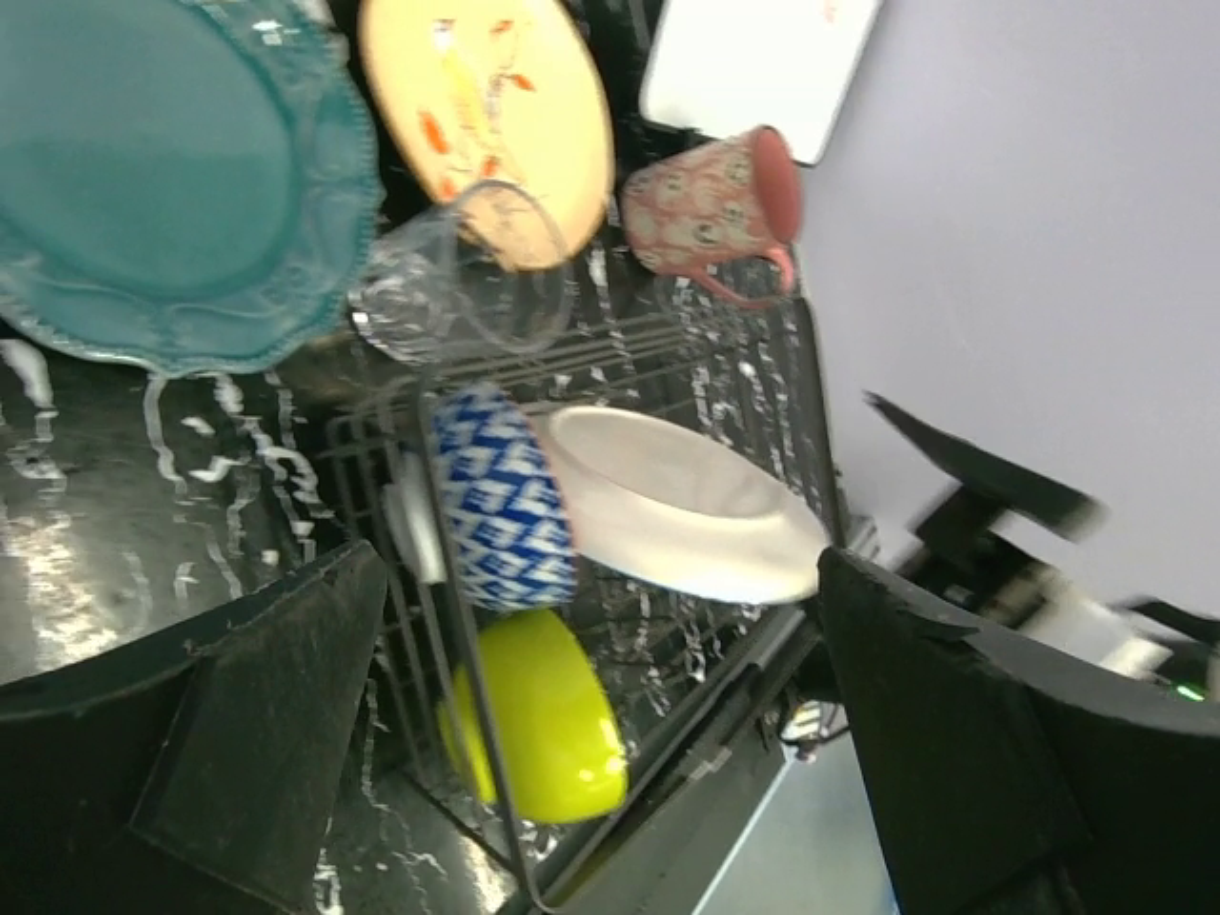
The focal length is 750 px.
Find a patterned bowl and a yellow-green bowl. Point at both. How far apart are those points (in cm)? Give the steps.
Patterned bowl: pixel (502, 500), depth ~ 31.0 cm
Yellow-green bowl: pixel (565, 757), depth ~ 33.3 cm
Difference across the image ~ 11.9 cm
Depth difference = 33.3 - 31.0 = 2.3 cm
Total distance = sqrt(difference across the image**2 + depth difference**2) = sqrt(11.9**2 + 2.3**2) = 12.1 cm
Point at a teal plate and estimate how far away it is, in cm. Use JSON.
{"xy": [193, 191], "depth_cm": 33.0}
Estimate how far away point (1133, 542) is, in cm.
85.4
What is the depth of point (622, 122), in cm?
59.9
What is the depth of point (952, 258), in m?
0.857
